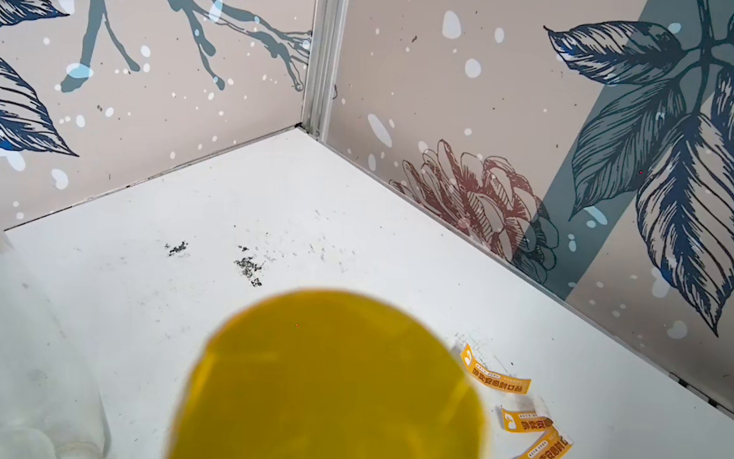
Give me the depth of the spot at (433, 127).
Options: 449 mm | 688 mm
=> 688 mm
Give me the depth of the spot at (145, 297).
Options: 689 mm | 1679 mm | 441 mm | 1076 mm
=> 441 mm
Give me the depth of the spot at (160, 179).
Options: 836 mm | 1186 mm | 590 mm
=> 590 mm
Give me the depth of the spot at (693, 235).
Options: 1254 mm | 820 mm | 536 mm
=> 536 mm
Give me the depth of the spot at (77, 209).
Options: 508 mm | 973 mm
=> 508 mm
